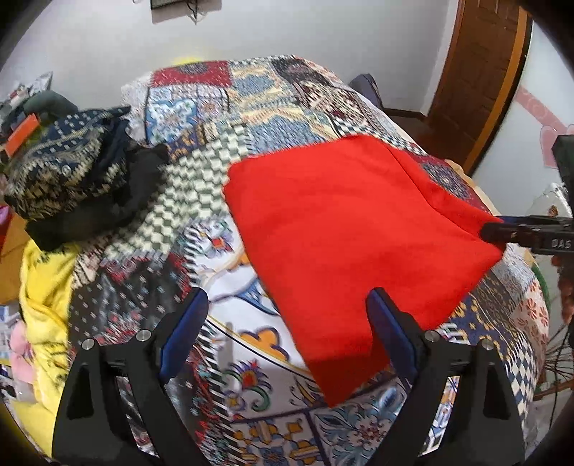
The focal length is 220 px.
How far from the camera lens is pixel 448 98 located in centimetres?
129.0

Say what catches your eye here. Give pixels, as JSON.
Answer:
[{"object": "yellow garment", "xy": [43, 287]}, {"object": "large red garment", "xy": [344, 229]}, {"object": "wooden door", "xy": [481, 71]}, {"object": "patchwork bedspread", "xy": [251, 107]}]

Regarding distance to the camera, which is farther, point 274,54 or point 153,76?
point 274,54

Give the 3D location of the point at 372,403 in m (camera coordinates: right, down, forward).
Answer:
(0.056, 0.114, 0.104)

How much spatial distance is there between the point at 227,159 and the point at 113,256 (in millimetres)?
221

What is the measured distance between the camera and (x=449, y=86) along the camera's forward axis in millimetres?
1222

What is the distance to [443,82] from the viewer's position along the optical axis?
1.267 metres

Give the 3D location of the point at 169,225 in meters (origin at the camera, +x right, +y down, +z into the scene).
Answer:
(-0.170, -0.008, 0.285)

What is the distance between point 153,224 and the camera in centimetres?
27.4

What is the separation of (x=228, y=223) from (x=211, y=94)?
1.444ft

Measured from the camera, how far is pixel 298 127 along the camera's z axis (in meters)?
0.340

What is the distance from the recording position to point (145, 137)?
40.5 cm

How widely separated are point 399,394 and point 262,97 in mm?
605

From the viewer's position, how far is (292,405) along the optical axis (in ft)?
0.378

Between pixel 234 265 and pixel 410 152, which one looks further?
pixel 410 152

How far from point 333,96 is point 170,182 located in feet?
1.525

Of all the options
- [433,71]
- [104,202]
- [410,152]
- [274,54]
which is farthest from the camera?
[433,71]

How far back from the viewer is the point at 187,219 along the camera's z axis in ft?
0.797
